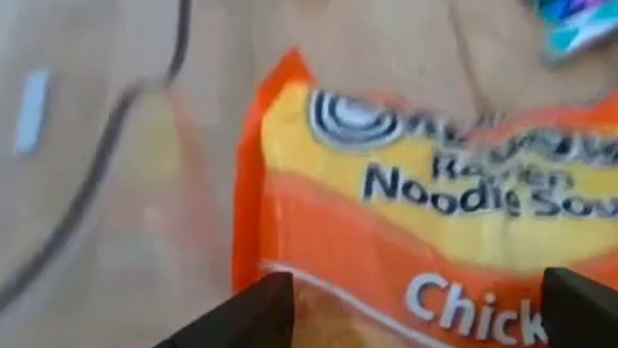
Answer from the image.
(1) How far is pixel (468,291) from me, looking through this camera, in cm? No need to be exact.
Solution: 10 cm
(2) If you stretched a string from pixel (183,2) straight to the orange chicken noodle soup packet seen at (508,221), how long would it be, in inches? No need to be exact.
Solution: 7 in
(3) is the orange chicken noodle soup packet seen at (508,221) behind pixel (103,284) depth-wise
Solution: no
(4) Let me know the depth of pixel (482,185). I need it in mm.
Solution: 112 mm
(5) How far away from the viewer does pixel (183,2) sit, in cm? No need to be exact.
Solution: 24 cm
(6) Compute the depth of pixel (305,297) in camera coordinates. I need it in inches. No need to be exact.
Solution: 4 in
